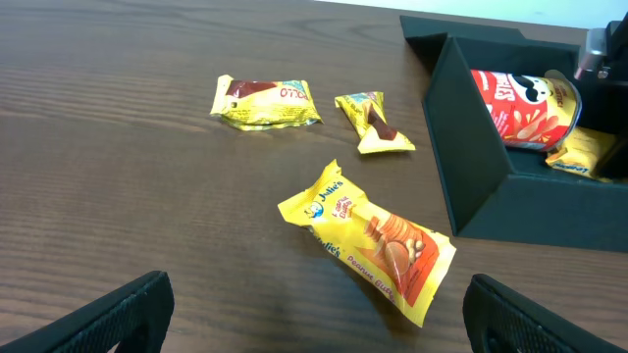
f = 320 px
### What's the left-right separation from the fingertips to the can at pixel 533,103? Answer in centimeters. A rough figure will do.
right by 19 centimeters

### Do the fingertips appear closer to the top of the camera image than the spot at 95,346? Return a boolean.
true

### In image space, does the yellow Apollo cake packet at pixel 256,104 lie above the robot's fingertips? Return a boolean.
true

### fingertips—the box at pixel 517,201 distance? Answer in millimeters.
about 178 millimeters

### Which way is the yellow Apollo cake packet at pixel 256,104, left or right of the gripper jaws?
left

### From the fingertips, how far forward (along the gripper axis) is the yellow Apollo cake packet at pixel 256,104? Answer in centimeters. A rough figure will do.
about 23 centimeters

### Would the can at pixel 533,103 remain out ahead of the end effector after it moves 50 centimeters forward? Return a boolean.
false

